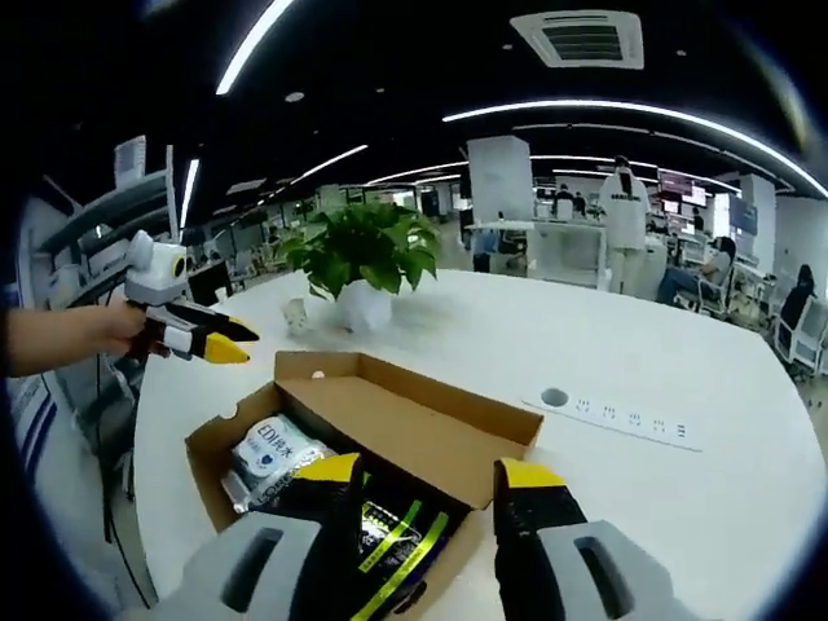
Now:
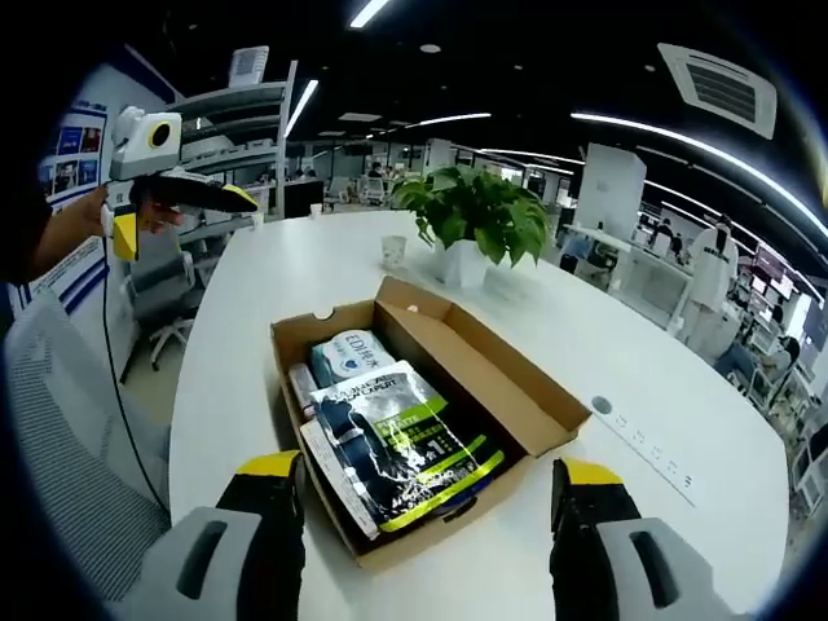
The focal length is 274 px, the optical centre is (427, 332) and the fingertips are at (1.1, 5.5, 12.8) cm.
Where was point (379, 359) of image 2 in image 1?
[292, 445]
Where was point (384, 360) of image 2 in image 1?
[297, 444]
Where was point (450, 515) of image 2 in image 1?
[402, 605]
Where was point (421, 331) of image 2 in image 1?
[325, 401]
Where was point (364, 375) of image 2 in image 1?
[280, 469]
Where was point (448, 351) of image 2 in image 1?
[361, 411]
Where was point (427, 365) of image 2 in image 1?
[338, 438]
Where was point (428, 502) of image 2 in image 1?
[374, 600]
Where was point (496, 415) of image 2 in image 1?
[420, 476]
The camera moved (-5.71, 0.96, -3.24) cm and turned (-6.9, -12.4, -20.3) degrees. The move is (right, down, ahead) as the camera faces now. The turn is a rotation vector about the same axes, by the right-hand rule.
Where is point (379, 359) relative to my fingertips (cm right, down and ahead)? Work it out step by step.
Same point in image 1: (292, 445)
Lens distortion: too large to triangulate
Depth ≈ 31.6 cm
Right of the camera = (x - centre x) * depth / focal length = (379 - 427) * 31.6 / 274 = -5.5 cm
Down from the camera = (y - centre y) * depth / focal length = (359 - 332) * 31.6 / 274 = 3.1 cm
Offset = (right, down, depth) - fingertips = (-5.5, 3.1, 31.6) - (1.1, 5.5, 12.8) = (-6.6, -2.4, 18.8) cm
If I closed now, would that point be between the fingertips? no
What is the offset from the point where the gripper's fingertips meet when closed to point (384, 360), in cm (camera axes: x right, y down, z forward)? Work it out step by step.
Same point in image 1: (297, 444)
Lens distortion: too large to triangulate
Depth ≈ 31.5 cm
Right of the camera = (x - centre x) * depth / focal length = (384 - 427) * 31.5 / 274 = -4.9 cm
Down from the camera = (y - centre y) * depth / focal length = (360 - 332) * 31.5 / 274 = 3.2 cm
Offset = (right, down, depth) - fingertips = (-4.9, 3.2, 31.5) - (1.1, 5.5, 12.8) = (-6.0, -2.3, 18.7) cm
If I closed now, would that point be between the fingertips? no
